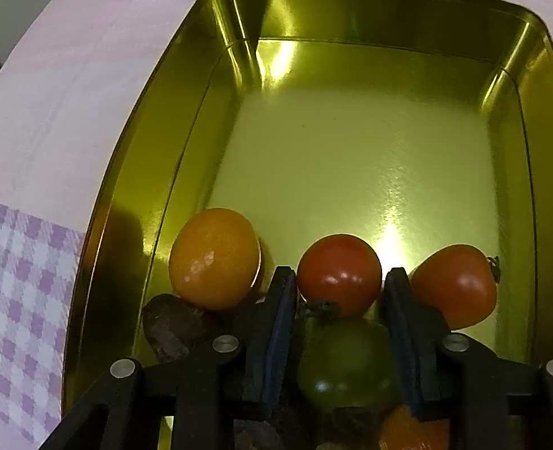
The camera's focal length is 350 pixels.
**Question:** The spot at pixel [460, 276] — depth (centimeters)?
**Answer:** 10.9 cm

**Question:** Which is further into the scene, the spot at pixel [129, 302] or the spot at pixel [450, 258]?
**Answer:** the spot at pixel [129, 302]

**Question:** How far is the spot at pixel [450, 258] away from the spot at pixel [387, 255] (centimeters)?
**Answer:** 3.5 cm

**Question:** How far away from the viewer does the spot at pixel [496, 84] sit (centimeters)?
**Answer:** 16.0 cm

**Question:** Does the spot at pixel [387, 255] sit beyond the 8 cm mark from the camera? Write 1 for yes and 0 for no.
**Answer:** 1

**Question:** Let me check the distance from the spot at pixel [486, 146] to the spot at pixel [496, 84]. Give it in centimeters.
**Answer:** 4.6 cm

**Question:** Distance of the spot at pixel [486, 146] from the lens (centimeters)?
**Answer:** 15.2 cm

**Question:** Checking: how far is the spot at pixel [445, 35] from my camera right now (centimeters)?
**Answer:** 15.6 cm

